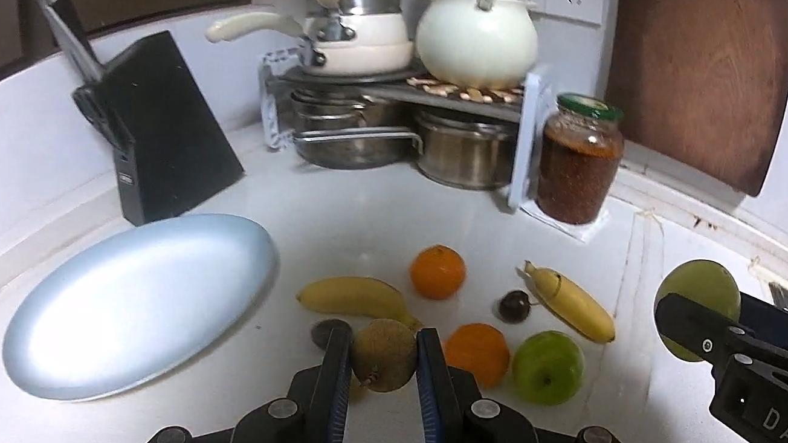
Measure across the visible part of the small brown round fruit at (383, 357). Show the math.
Real span ~ 2.4 cm
Opposite edges: (383, 393), (385, 319)
Span in the image = sqrt((385 - 383)**2 + (393 - 319)**2) = 74 px
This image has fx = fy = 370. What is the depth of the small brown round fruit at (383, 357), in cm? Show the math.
Depth = focal length * real span / span in the image = 370 * 2.4 / 74 = 12.0 cm
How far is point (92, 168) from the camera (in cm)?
38.9
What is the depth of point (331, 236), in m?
0.40
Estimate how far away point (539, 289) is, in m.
0.31
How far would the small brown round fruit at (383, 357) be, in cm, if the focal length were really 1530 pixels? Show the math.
Depth = focal length * real span / span in the image = 1530 * 2.4 / 74 = 49.6 cm
